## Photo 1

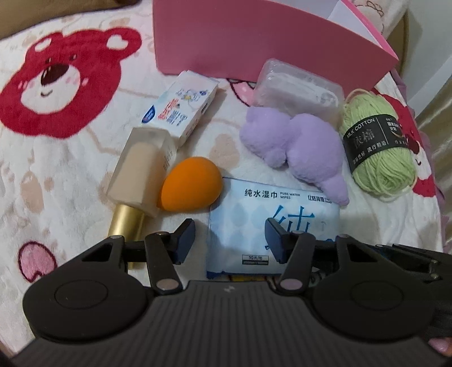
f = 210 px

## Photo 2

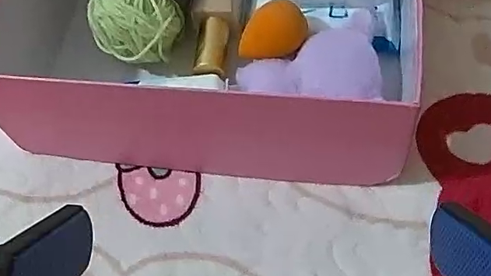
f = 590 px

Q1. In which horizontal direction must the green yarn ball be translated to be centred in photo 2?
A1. Right.

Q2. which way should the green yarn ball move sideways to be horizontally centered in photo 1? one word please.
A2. Left.

